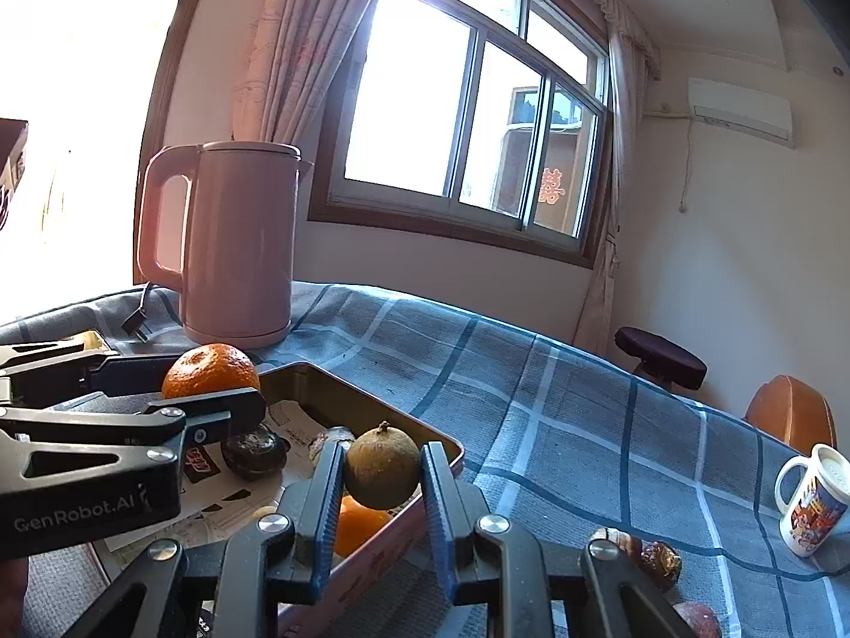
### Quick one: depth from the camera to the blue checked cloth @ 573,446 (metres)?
It's 0.303 m away.

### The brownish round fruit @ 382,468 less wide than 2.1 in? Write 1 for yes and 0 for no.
1

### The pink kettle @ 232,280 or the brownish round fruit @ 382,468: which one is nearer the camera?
The brownish round fruit is closer to the camera.

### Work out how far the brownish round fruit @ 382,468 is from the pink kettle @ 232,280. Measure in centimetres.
Close to 33.1 cm.

